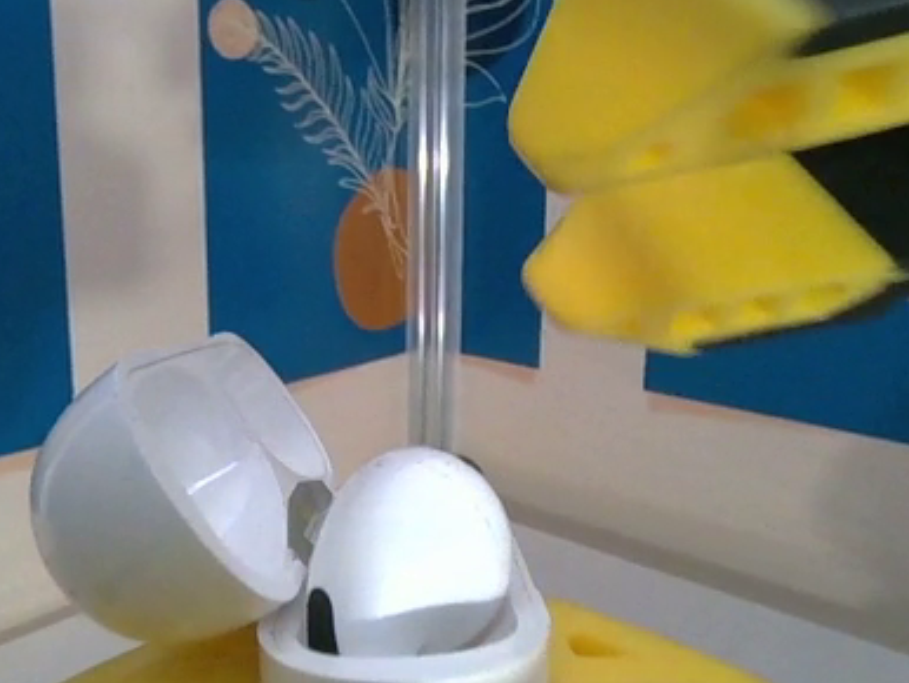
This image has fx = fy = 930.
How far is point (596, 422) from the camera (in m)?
0.87
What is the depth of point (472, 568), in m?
0.07
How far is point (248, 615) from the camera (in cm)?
6.1
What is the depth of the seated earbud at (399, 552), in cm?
7.0
